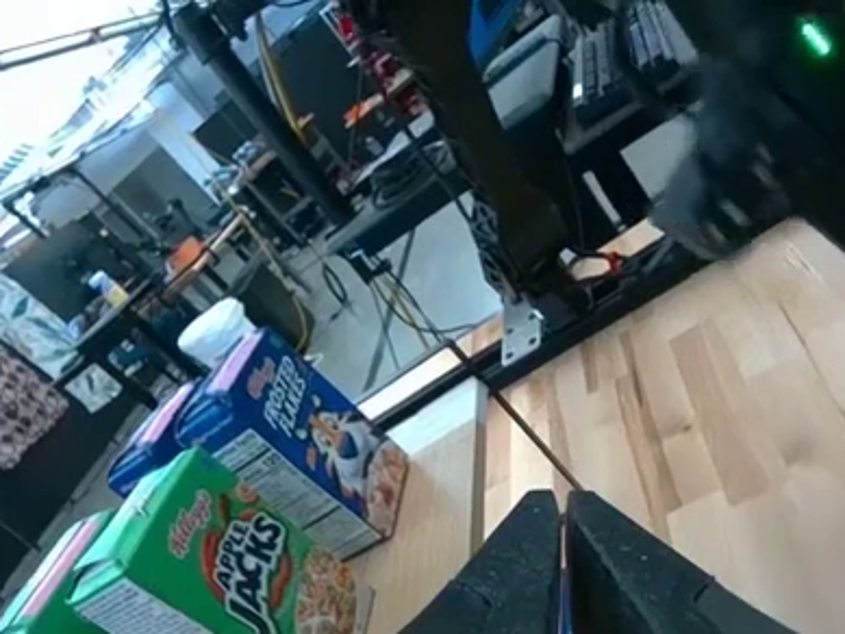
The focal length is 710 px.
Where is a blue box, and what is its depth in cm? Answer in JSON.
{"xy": [270, 420], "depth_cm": 36.5}
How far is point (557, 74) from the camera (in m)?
1.08
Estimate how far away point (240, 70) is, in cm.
109.1
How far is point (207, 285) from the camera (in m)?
4.71
